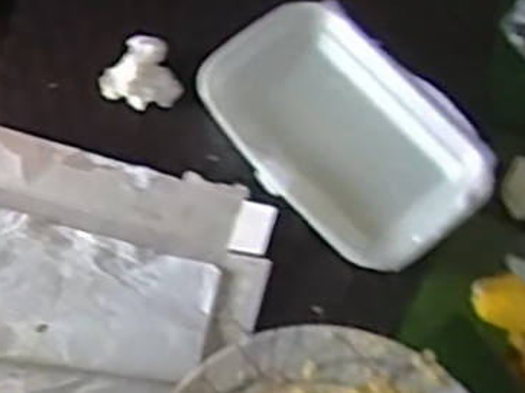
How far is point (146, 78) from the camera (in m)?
0.631
